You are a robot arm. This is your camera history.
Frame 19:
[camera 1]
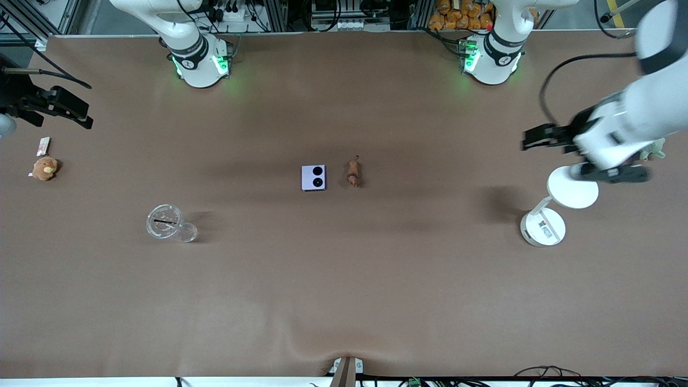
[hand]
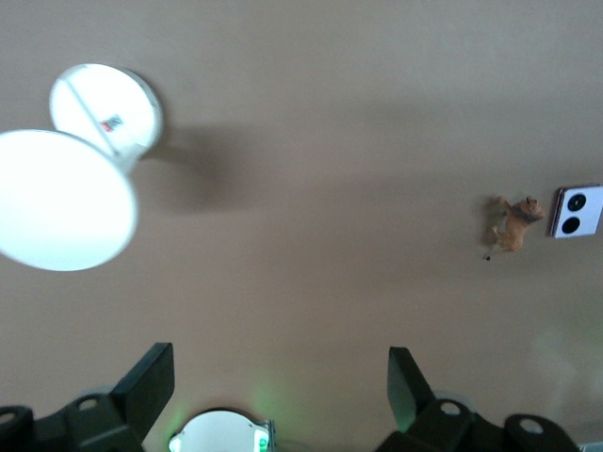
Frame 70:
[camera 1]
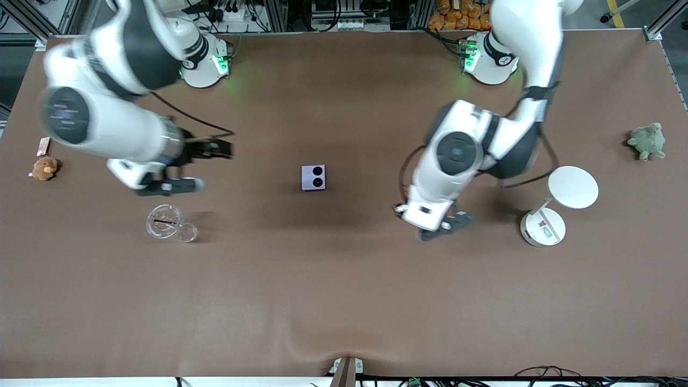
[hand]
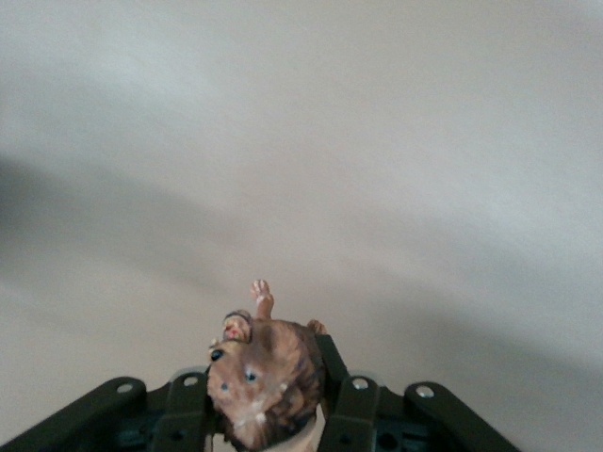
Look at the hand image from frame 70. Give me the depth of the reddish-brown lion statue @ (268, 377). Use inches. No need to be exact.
4in
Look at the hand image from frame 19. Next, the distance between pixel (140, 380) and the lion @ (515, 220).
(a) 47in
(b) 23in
b
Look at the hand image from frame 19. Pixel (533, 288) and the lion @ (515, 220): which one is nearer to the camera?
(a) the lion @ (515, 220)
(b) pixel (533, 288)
a
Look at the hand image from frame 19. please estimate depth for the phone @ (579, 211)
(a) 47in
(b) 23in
b
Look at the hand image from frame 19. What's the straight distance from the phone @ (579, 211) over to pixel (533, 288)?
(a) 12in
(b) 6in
b
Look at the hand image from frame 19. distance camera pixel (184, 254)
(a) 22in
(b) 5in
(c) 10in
a
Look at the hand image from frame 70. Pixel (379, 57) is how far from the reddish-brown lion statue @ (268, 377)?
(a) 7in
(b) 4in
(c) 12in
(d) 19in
c
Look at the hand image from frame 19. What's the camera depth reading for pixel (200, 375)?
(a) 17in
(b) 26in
b
